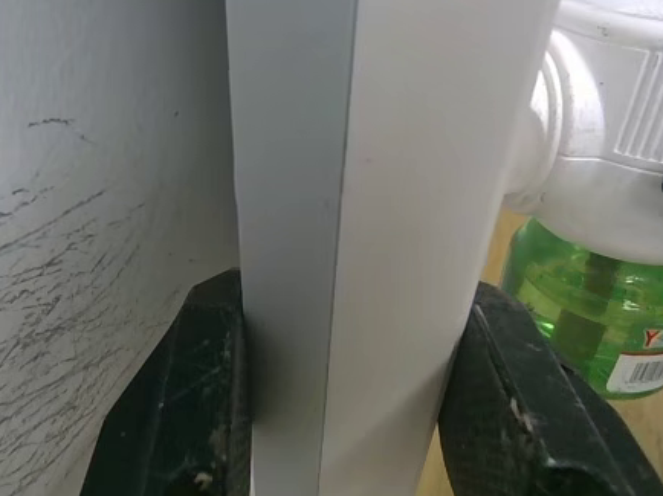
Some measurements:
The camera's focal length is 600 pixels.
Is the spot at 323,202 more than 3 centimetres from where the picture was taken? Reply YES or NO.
YES

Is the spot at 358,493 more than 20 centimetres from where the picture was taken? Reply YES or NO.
NO

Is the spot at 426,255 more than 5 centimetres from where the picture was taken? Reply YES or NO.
YES

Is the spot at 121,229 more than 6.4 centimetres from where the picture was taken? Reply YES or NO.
YES

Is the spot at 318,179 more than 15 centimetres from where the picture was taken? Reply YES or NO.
NO

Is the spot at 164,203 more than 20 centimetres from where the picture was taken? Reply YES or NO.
NO

